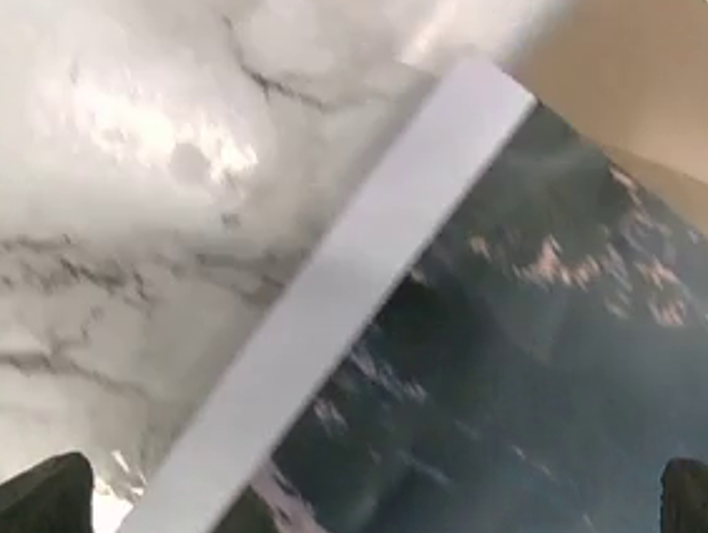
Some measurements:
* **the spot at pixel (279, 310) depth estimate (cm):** 20.3
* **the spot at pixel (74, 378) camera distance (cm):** 20.7
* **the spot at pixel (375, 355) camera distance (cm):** 20.3
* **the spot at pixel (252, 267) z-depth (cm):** 20.5
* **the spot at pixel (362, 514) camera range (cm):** 20.8
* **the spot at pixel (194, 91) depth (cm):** 19.9
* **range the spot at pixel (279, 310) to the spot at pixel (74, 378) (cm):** 4.5
